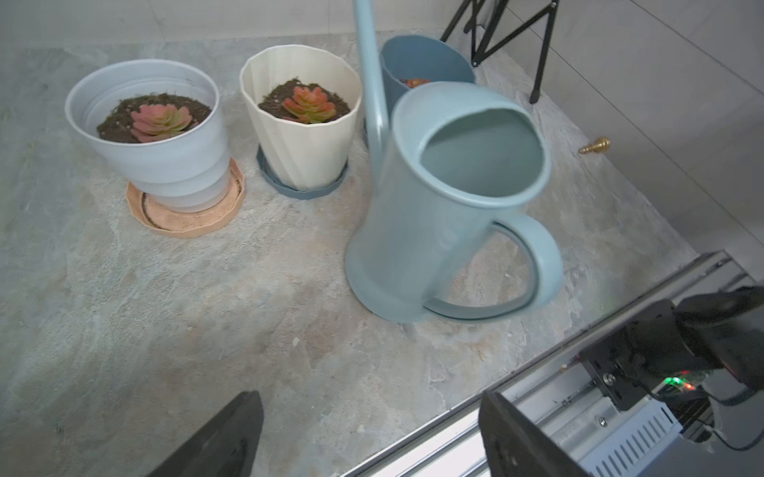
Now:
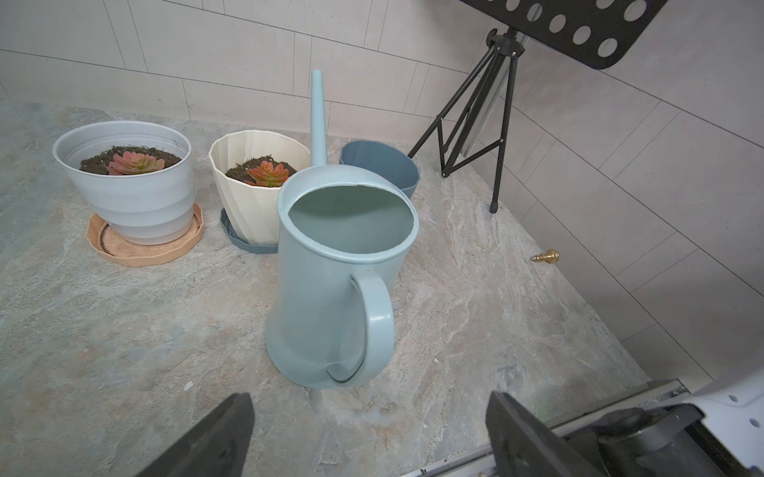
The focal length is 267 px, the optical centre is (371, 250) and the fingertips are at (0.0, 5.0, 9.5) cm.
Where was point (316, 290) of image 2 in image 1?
[444, 239]
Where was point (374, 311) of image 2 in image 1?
[541, 255]
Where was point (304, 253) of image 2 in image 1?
[438, 203]
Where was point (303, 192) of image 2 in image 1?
[430, 131]
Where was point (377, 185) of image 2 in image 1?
[506, 105]
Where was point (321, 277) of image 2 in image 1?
[454, 228]
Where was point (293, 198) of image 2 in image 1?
[420, 140]
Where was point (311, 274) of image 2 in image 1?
[442, 226]
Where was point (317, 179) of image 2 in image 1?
[432, 109]
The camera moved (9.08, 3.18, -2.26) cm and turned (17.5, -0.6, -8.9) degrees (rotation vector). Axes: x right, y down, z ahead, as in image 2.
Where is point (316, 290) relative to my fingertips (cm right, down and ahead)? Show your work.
Match in image 1: (444, 239)
Lens distortion: small
With the camera's turn undone = (444, 239) rotated by (-17.5, 0.6, 8.9) degrees = (444, 334)
Parallax in x = 444 − 316 = 128 px
Pixels from centre = 444 − 371 = 73 px
Depth = (focal length × move right − pixels from centre × move ahead) ÷ parallax = (267 × 9.08 − 73 × (-2.26)) ÷ 128 = (2424.36 − (-164.98)) ÷ 128 = 2589.34 ÷ 128 = 20.2 cm
Right of the camera ≈ -4.1 cm
Down from the camera ≈ 2.8 cm
From the fingertips = (right, down, depth) − fingertips = (-4.1, 2.8, 20.2) − (0.0, 5.0, 9.5) = (-4.1, -2.2, 10.7) cm
Is that point where the fingertips would close? no
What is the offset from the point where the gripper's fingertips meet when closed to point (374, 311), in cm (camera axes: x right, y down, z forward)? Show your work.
Match in image 1: (541, 255)
Lens distortion: small
With the camera's turn undone = (541, 255) rotated by (-17.5, 0.6, 8.9) degrees = (548, 369)
Parallax in x = 548 − 374 = 174 px
Pixels from centre = 548 − 371 = 177 px
Depth = (focal length × move right − pixels from centre × move ahead) ÷ parallax = (267 × 9.08 − 177 × (-2.26)) ÷ 174 = (2424.36 − (-400.02)) ÷ 174 = 2824.38 ÷ 174 = 16.2 cm
Right of the camera ≈ 0.2 cm
Down from the camera ≈ 3.5 cm
From the fingertips = (right, down, depth) − fingertips = (0.2, 3.5, 16.2) − (0.0, 5.0, 9.5) = (0.2, -1.5, 6.7) cm
Is that point where the fingertips would close? no
